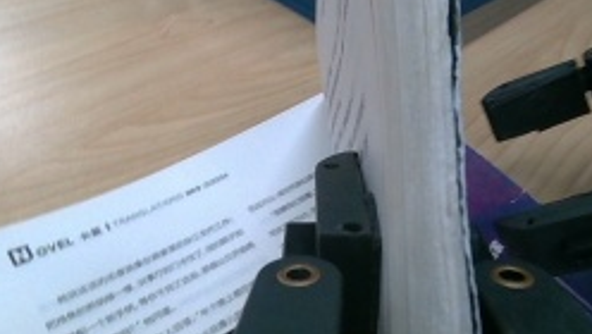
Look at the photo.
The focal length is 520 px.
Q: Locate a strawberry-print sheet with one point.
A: There isn't a strawberry-print sheet in this view.
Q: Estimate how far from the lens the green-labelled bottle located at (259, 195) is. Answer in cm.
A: I can't answer that: there isn't a green-labelled bottle in the photo.
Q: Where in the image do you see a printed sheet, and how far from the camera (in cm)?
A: (134, 266), 17.8 cm
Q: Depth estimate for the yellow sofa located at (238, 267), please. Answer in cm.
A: No yellow sofa in view, so I can't say.
